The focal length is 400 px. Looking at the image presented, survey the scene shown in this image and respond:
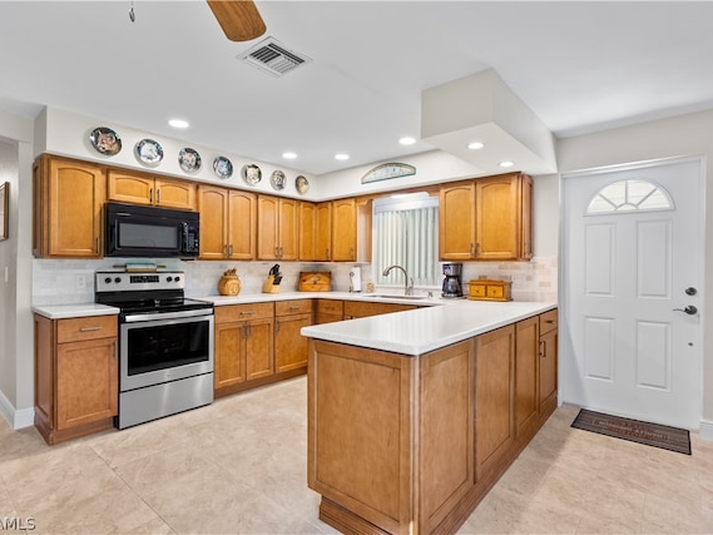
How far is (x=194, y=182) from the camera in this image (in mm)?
3909

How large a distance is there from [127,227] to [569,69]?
342cm

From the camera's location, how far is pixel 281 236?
15.6 feet

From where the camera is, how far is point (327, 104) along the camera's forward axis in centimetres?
290

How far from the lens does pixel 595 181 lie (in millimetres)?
3546

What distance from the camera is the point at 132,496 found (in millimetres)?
2134

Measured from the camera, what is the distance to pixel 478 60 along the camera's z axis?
2.28 metres

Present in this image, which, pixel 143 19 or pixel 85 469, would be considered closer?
pixel 143 19

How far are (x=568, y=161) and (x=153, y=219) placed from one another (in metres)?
3.70

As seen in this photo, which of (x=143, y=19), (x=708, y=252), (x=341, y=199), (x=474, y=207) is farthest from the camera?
(x=341, y=199)

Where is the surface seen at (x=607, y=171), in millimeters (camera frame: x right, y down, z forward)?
(2148, -829, 3467)

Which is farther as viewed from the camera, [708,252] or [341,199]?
[341,199]

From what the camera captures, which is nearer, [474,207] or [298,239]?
[474,207]

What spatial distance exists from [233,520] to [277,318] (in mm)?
2384

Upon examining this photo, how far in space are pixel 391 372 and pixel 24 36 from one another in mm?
2496

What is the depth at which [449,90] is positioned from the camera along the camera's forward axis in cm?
252

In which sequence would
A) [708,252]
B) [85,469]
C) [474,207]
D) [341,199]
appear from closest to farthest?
1. [85,469]
2. [708,252]
3. [474,207]
4. [341,199]

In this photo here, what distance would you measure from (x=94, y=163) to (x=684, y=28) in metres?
3.95

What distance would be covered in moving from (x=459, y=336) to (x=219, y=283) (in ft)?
10.5

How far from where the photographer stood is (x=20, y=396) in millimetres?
3086

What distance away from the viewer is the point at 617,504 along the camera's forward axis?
2.12 m

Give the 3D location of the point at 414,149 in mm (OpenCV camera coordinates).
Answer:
(585, -1200, 4066)

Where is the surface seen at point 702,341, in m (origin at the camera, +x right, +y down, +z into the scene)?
(2.58, 0.55, 3.03)
